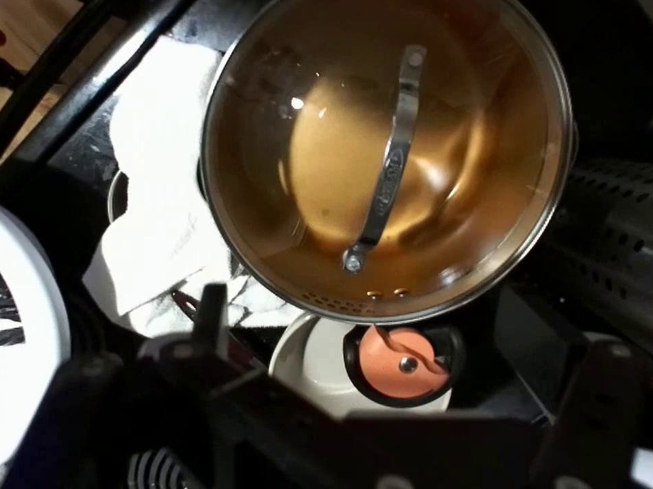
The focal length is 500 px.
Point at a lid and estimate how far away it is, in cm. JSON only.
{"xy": [390, 170], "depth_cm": 26.0}
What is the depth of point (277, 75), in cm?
37.8
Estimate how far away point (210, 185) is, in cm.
32.4
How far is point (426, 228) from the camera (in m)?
0.419
